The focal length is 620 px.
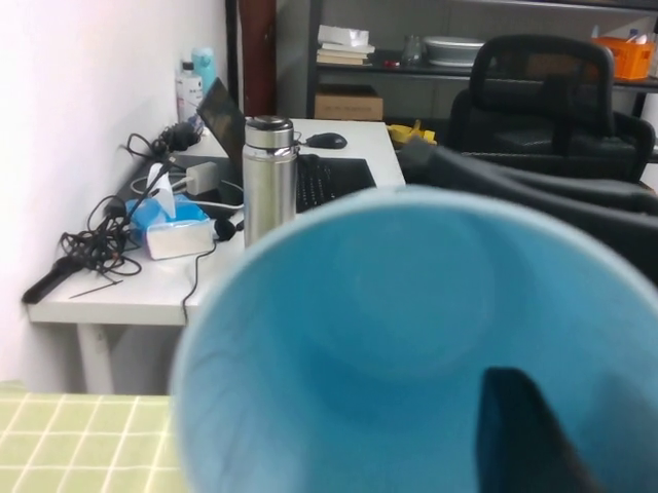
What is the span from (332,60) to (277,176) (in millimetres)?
1506

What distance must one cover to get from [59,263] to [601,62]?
130.3 cm

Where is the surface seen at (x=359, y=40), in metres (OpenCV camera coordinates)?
(0.127, -0.727, 2.132)

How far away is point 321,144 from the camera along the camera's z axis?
4.441 ft

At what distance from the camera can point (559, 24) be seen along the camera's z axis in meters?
2.25

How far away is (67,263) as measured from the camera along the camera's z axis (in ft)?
2.60

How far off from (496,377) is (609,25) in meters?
2.46

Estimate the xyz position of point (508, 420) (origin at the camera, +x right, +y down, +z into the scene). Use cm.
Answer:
(2.7, 2.4, 9.1)

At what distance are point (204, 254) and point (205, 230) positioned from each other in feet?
0.11

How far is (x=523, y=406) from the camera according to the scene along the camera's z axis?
0.310ft

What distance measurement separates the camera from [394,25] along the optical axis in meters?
2.31

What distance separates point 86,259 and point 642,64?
1.96 metres

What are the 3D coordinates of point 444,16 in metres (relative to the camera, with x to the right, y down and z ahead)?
(0.453, -0.877, 2.319)

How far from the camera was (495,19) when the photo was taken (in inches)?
90.06

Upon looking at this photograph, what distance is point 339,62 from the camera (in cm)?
211.6

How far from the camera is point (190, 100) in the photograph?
127.8 cm

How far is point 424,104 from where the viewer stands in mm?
2343
